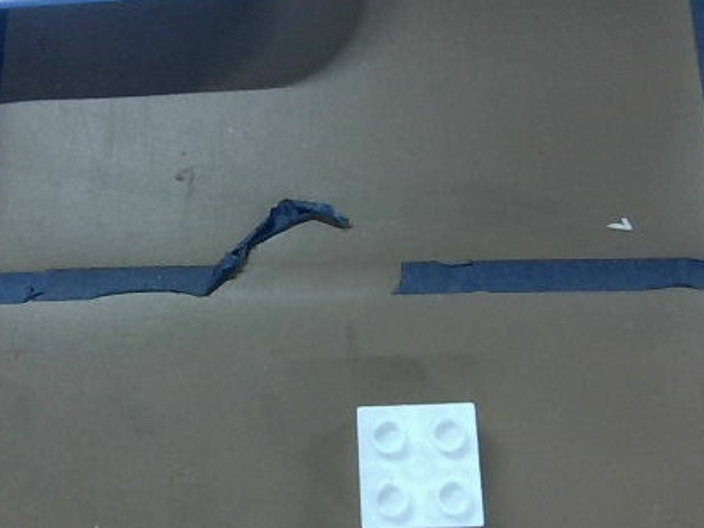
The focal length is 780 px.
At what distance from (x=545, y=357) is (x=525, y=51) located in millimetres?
101

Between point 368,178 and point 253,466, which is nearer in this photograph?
point 253,466

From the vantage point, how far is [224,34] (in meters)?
0.262

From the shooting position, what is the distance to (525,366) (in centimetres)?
23.1

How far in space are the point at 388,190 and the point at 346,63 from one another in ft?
0.153

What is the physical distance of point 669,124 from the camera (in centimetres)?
25.1

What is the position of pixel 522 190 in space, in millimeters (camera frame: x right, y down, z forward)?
(53, -23, 246)

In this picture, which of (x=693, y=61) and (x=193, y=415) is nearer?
(x=193, y=415)

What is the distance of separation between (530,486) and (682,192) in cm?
10.3

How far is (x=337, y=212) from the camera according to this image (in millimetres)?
244

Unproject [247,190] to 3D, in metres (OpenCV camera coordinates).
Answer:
(-0.033, -0.023, 0.247)

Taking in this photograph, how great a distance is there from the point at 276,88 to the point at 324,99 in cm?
1.6

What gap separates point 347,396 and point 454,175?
7.7 cm

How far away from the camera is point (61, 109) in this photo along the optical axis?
0.256 metres

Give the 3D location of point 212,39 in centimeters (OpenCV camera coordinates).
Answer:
(-4.7, -7.5, 26.2)

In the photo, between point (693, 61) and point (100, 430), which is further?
point (693, 61)

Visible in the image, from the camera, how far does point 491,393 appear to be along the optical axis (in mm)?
229

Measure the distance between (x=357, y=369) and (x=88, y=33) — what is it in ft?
0.477

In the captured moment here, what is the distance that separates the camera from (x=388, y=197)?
246 millimetres

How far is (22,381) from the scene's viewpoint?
23.2 cm

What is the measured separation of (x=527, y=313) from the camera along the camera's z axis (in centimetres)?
23.5
